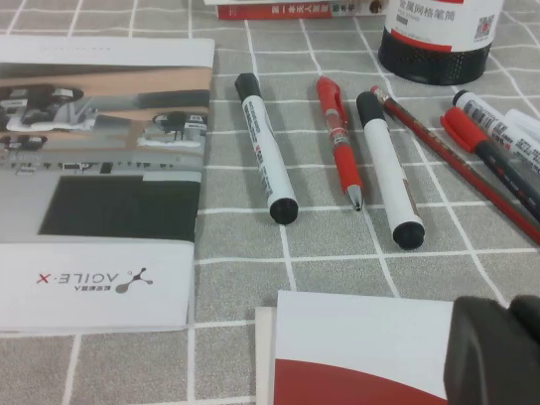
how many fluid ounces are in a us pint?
there are 16 us fluid ounces in a us pint.
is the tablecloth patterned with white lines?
yes, it's grey with a grid of white lines.
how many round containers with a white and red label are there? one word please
one
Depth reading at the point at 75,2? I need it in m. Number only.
0.535
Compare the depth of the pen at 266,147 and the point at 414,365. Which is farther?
pen at 266,147
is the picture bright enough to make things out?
yes, the scene is lit well enough to see the objects clearly.
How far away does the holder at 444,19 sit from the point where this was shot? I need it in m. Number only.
0.417
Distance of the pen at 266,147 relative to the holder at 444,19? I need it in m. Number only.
0.162
